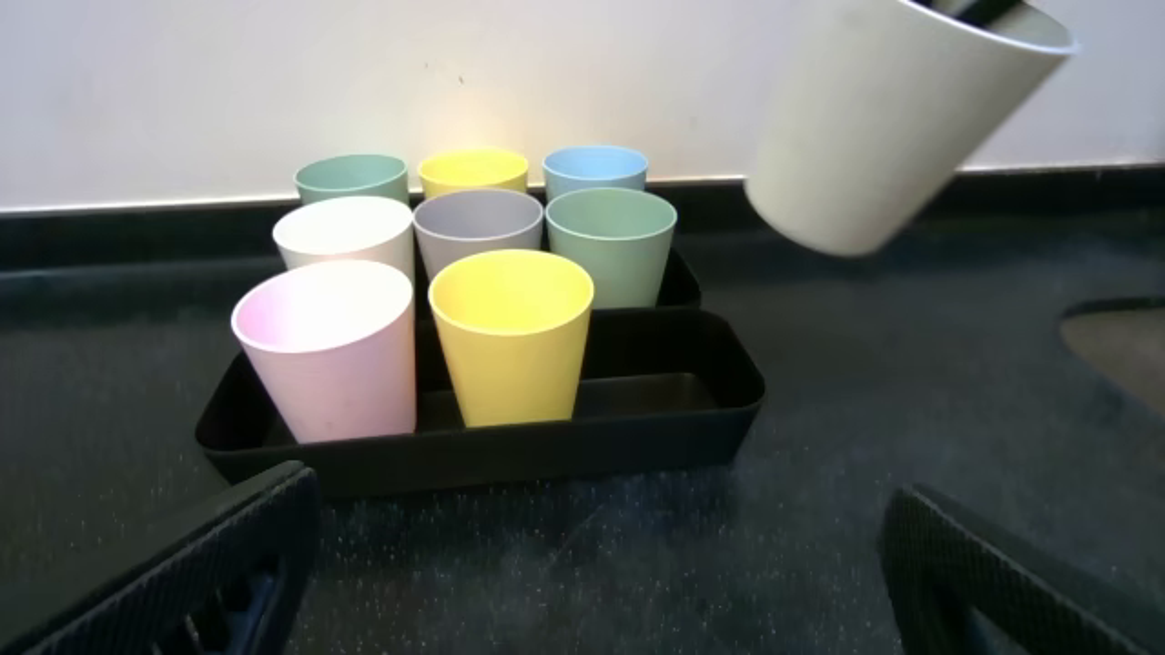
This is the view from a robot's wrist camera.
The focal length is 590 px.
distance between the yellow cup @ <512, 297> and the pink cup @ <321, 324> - 3.7 inches
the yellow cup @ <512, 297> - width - 2.5 inches
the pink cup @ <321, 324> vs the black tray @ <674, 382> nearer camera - The pink cup
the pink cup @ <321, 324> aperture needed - 2.6 inches
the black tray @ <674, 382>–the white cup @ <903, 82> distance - 8.1 inches
